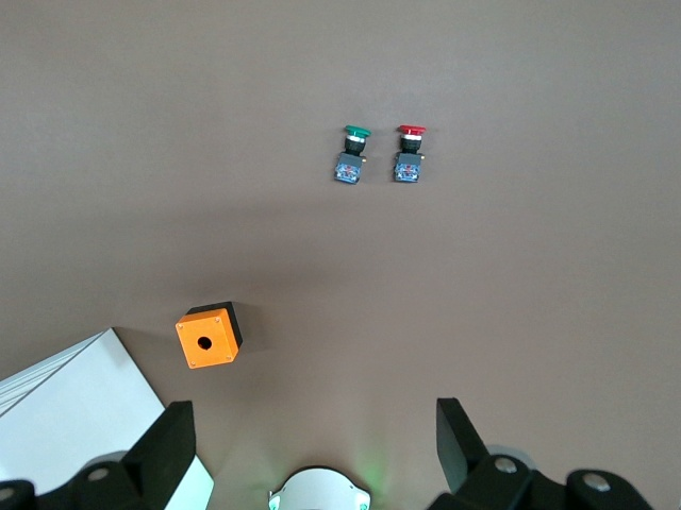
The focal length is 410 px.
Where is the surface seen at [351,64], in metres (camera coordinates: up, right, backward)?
(0.272, 0.012, -0.578)

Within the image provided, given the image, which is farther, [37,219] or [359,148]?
[37,219]

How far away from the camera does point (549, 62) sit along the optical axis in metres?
0.574

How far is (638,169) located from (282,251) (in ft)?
1.821

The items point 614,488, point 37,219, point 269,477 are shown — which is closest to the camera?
point 614,488

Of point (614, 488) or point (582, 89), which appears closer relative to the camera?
point (614, 488)

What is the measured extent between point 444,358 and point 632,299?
0.321 metres

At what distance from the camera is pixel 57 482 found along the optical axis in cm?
48.0

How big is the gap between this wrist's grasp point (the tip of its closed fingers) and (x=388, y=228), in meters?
0.495

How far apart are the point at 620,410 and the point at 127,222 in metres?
0.899

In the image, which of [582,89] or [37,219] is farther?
[37,219]

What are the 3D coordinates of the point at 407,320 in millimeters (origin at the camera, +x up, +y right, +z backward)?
(-106, 106, -683)

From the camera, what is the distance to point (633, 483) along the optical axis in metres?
0.766

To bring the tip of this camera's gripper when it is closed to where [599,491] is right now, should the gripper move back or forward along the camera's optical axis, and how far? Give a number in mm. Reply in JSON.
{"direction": "back", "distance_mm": 73}

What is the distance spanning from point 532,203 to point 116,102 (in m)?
0.639

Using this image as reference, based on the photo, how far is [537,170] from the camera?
614 mm

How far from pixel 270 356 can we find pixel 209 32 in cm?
50.6

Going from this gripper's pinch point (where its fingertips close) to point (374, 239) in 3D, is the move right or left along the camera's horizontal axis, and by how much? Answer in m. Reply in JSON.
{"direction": "right", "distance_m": 0.060}

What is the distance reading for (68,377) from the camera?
0.557 metres

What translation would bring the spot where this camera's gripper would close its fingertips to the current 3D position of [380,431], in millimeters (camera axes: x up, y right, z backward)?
(-257, 79, -577)

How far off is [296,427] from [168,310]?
306mm

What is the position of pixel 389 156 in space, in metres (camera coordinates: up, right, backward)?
(0.149, 0.070, -0.612)

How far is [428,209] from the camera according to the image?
2.076ft

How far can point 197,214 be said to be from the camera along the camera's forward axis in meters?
0.639

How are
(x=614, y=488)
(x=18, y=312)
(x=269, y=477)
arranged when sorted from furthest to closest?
(x=269, y=477)
(x=18, y=312)
(x=614, y=488)

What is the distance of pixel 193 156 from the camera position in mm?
616

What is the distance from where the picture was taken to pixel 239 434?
745 mm
